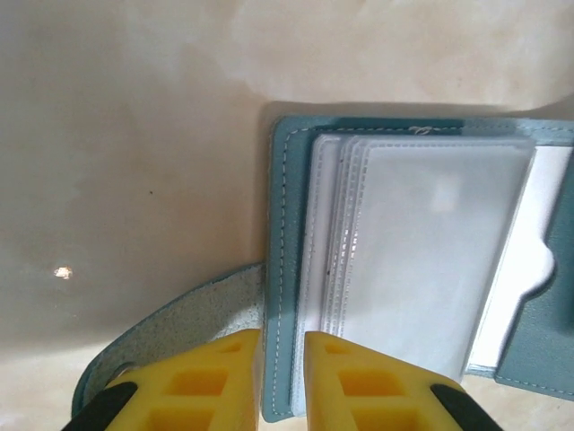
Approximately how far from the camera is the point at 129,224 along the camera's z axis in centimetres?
8.8

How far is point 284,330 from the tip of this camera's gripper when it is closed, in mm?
16

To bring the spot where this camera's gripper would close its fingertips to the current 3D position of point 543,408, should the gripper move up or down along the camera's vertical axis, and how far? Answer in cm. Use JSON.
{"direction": "down", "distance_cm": 6.9}

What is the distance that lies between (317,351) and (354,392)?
11mm

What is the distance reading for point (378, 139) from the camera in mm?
88

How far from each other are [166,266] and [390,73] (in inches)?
3.12

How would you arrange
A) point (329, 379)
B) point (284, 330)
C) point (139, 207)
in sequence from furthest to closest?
point (284, 330), point (139, 207), point (329, 379)

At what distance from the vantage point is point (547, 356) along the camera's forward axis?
5.38 inches

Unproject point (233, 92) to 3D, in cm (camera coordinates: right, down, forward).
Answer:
(-1.1, -3.0, 8.4)

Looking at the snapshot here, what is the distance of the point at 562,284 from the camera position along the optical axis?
0.123 m

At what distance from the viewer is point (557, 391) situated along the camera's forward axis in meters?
0.143

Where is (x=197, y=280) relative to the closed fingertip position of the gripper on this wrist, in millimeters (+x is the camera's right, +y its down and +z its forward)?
(-24, -17, 6)

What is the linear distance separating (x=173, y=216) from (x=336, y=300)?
0.052 meters

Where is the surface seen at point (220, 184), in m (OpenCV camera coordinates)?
(-0.016, -0.009, 0.091)

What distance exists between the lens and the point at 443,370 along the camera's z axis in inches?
5.17

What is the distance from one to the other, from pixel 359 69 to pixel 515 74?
5.3 cm

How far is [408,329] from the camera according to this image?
117mm

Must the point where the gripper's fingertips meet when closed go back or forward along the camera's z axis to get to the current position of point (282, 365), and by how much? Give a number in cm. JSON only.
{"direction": "forward", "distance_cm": 1.9}

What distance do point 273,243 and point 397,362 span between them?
4.2 centimetres

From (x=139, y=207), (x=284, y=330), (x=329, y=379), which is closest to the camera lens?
(x=329, y=379)

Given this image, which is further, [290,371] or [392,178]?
[290,371]

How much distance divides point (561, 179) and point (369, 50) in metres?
0.079

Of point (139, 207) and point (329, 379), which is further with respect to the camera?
point (139, 207)

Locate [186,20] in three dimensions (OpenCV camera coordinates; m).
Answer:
(-0.020, -0.043, 0.076)

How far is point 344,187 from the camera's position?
0.303 ft

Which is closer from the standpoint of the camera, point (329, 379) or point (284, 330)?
point (329, 379)

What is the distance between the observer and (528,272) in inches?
4.97
